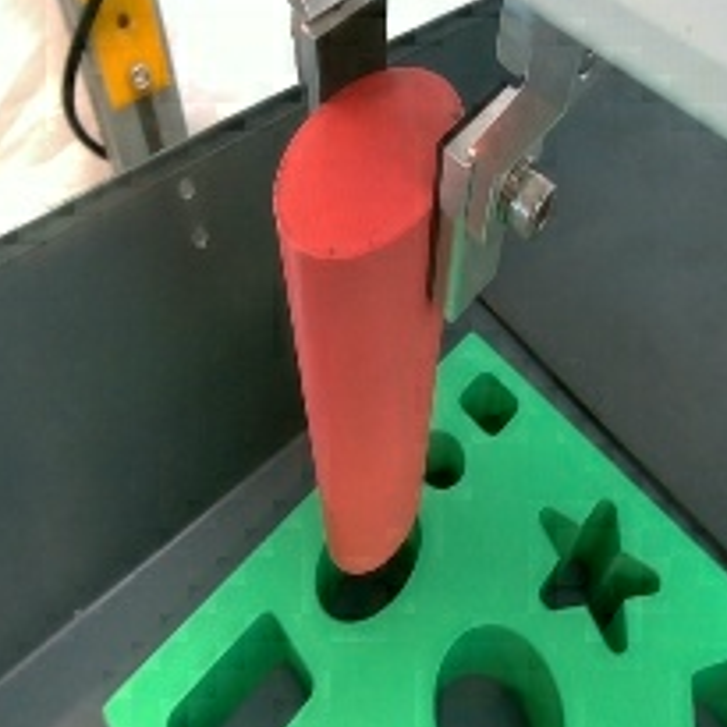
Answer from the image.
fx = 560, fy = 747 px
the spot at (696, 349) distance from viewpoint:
31 cm
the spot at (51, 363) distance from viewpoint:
25 cm
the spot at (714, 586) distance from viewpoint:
25 cm
